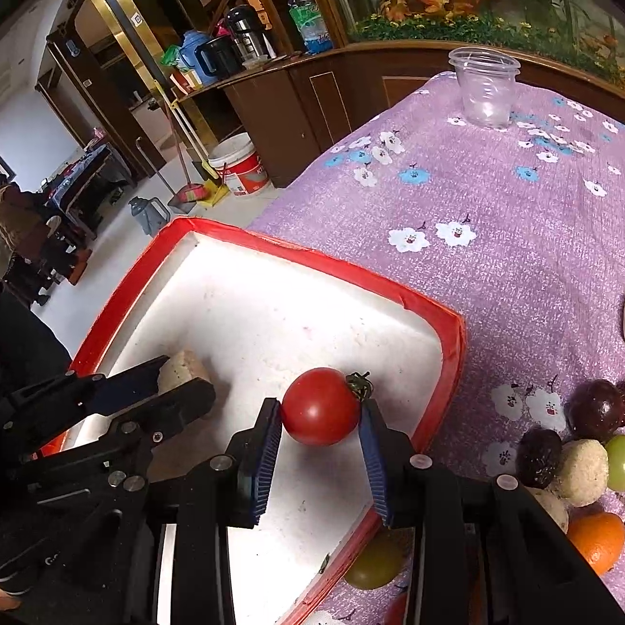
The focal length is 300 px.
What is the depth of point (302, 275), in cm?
16.2
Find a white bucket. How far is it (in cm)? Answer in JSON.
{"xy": [240, 165], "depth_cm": 144.9}
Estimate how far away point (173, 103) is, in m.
1.203
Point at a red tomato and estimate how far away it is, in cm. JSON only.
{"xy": [320, 407], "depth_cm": 10.6}
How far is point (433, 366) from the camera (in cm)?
13.3
